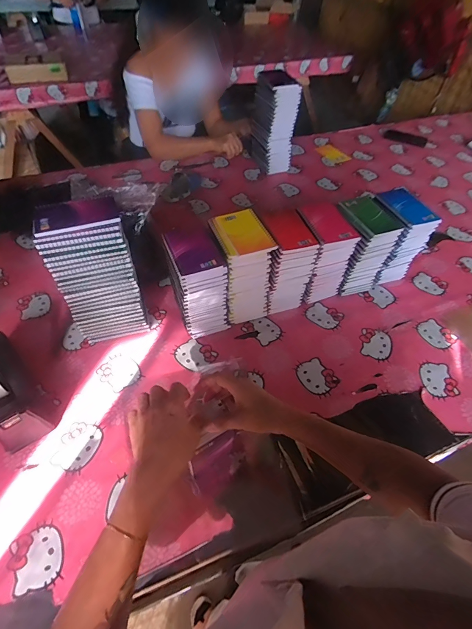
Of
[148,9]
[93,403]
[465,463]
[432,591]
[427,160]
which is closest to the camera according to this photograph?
[432,591]

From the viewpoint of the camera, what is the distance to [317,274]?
2.528 ft

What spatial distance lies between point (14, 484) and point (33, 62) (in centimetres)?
216.5

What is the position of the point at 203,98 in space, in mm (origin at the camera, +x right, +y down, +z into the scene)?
(-130, -854, 1344)

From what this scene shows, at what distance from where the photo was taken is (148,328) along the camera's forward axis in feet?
2.517

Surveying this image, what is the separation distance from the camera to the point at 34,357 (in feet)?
2.364

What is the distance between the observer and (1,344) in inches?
25.28

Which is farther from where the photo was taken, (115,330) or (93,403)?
(115,330)

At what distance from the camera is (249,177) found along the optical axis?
124.5cm

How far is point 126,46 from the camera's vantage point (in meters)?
1.151

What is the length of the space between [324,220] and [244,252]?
0.666ft

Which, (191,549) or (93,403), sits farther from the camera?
(93,403)

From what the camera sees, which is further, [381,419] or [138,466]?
[381,419]

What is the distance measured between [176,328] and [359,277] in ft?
1.535

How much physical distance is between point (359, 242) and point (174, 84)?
39.48 inches

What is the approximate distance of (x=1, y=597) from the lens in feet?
1.551

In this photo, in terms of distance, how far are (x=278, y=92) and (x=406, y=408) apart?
94.2 centimetres

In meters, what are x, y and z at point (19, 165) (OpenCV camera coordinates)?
(-1.377, -0.946, 2.158)

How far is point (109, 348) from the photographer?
0.740m

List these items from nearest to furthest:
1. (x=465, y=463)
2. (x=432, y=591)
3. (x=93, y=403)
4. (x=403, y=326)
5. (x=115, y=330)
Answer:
(x=432, y=591) → (x=93, y=403) → (x=115, y=330) → (x=403, y=326) → (x=465, y=463)

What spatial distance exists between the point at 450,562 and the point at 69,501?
1.805ft

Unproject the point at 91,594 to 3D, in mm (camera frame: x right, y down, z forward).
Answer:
(-134, 261, 316)

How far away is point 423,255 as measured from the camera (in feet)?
3.345
